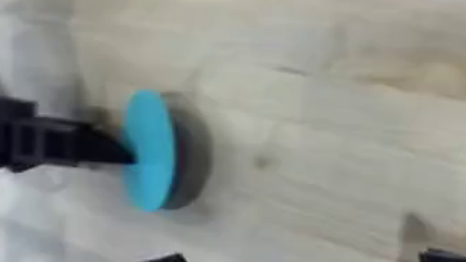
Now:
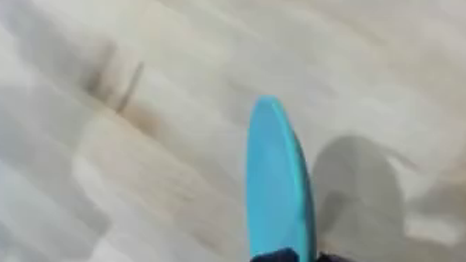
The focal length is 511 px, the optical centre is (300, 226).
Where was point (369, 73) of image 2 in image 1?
[250, 17]
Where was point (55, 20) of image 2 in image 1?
[45, 78]
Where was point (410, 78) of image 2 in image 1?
[280, 7]
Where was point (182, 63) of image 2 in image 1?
[129, 70]
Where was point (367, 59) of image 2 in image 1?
[246, 7]
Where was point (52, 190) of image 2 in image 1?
[78, 200]
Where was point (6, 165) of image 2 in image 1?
[46, 194]
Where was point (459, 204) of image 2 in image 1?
[347, 87]
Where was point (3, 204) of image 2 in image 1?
[52, 223]
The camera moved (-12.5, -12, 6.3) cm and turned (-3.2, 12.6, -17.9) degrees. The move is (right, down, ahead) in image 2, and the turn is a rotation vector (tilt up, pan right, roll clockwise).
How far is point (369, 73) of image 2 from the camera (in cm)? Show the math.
Same point in image 1: (250, 17)
Lens distortion: small
With the camera's turn undone = (250, 17) rotated by (3.2, -12.6, 17.9) degrees = (208, -48)
Shift in x = 208 − 369 = -161 px
Pixels from centre = 208 − 300 = -92 px
Depth = (focal length × move right − pixels from centre × move ahead) / shift = (511 × (-12.5) − (-92) × 6.3) / (-161) = (-6387.5 − (-579.6)) / (-161) = -5807.9 / (-161) = 36.1 cm
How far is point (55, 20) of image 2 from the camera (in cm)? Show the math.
Same point in image 1: (45, 78)
Lens distortion: small
With the camera's turn undone = (45, 78) rotated by (3.2, -12.6, 17.9) degrees = (-45, -80)
Shift in x = -45 − 55 = -100 px
Pixels from centre = -45 − 300 = -345 px
Depth = (focal length × move right − pixels from centre × move ahead) / shift = (511 × (-12.5) − (-345) × 6.3) / (-100) = (-6387.5 − (-2173.5)) / (-100) = -4214 / (-100) = 42.1 cm
